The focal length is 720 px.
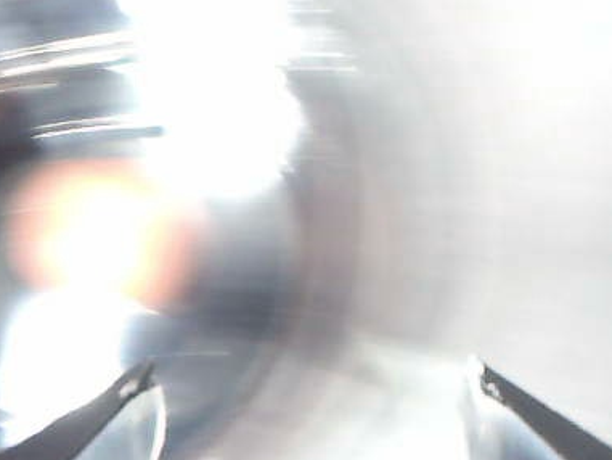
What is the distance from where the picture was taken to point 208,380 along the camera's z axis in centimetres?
31.9

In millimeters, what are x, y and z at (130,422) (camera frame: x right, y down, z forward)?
(-27, 29, 110)

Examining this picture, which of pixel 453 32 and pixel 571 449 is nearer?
pixel 571 449

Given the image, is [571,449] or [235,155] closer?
[571,449]

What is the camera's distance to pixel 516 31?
1.221 feet

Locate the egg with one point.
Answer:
(100, 234)

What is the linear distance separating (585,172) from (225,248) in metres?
0.182

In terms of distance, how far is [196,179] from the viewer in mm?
314

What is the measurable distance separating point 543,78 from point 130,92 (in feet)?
0.669

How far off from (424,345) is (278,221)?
0.093 meters

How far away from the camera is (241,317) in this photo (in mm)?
320

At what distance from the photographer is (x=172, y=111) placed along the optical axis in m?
0.313

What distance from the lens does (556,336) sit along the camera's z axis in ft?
1.130

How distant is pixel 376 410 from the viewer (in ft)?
1.100

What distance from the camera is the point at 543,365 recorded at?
13.47 inches

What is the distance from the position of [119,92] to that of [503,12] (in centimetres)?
19.9

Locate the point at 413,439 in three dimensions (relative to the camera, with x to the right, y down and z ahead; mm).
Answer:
(50, 97, 335)

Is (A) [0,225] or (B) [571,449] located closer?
(B) [571,449]
